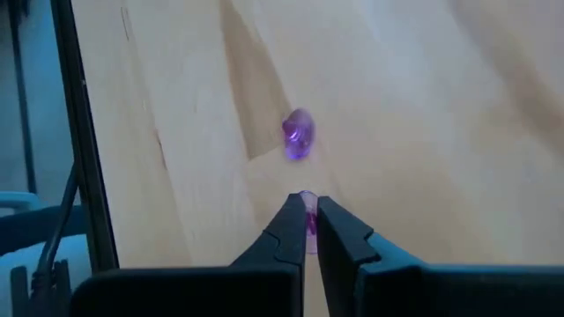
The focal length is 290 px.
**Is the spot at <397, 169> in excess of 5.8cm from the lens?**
yes

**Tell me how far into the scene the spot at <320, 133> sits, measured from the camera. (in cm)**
That's 13.7cm.

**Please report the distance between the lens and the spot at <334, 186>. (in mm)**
The camera is 131mm from the spot at <334, 186>.

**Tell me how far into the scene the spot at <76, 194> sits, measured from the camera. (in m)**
Approximately 0.191m.

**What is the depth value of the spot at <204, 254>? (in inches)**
Its depth is about 5.9in.

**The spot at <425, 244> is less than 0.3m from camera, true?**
yes

